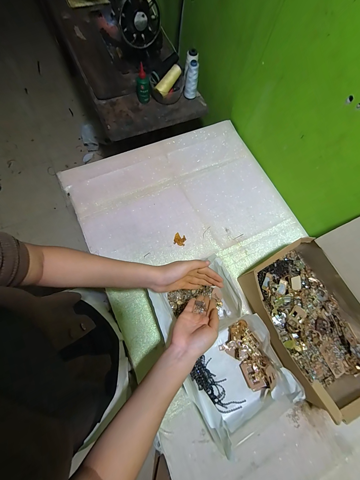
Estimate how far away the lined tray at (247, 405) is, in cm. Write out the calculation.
Edges: (220, 332), (273, 419)
Physical size ≈ 22.5 cm
Size in pixels = √((273 − 220)² + (419 − 332)²) = 102 px
Focal length ≈ 200 px
Distance = focal length × physical size ÷ size in pixels = 200 × 22.5 ÷ 102 = 44.1 cm
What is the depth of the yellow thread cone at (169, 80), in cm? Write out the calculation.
Edges: (180, 68), (158, 93)
Physical size ≈ 11.7 cm
Size in pixels = √((180 − 158)² + (93 − 68)²) = 33 px
Distance = focal length × physical size ÷ size in pixels = 200 × 11.7 ÷ 33 = 70.9 cm
